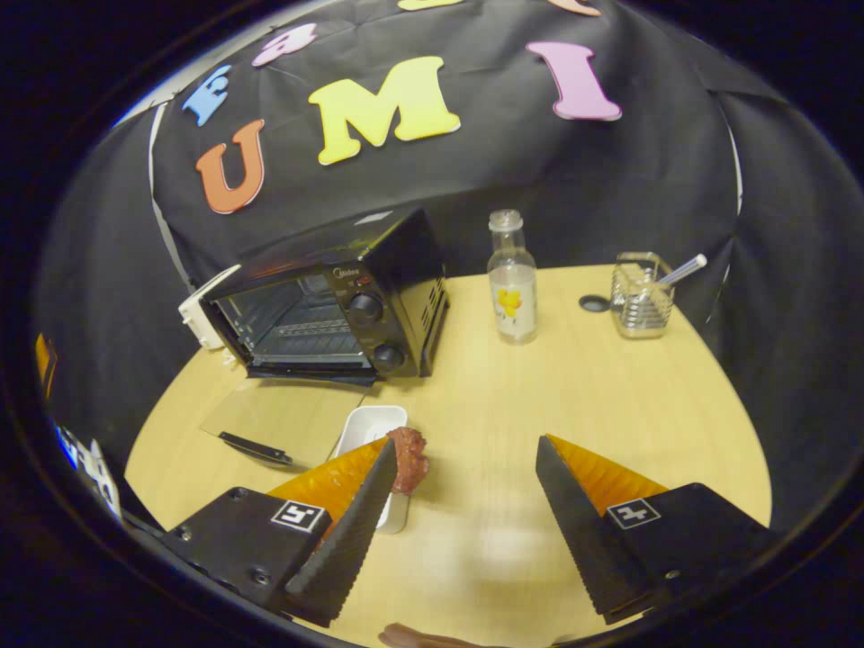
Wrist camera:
When the small white dish at (373, 419) is moved to the bottle, does it go right or left in the photo?
1: left 2: right
Answer: 2
Is the bottle narrower than 0.03 meters or not?
1: Yes 2: No
Answer: 2
In the image, should the meat move up or down to reach the bottle?
1: up 2: down
Answer: 1
Should the small white dish at (373, 419) go down or up in the frame in order to reach the bottle?
1: up 2: down
Answer: 1
